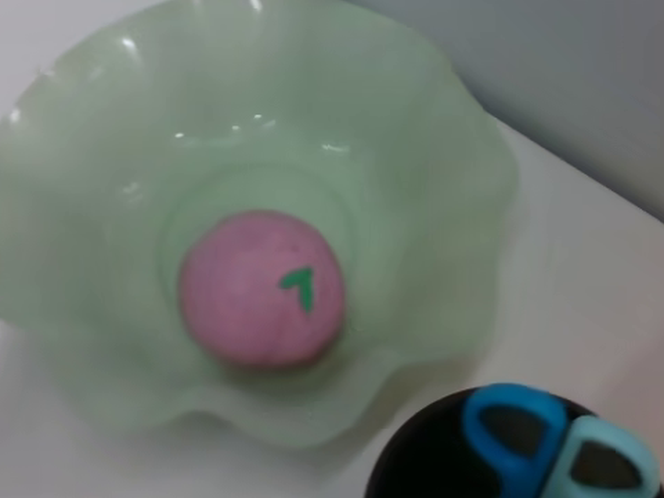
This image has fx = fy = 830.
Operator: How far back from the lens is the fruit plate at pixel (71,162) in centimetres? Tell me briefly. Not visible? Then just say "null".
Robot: Looks like 37.0 cm.
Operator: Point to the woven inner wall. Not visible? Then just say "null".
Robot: null
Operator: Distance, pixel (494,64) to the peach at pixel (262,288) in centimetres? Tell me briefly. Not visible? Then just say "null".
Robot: Roughly 17.9 cm.
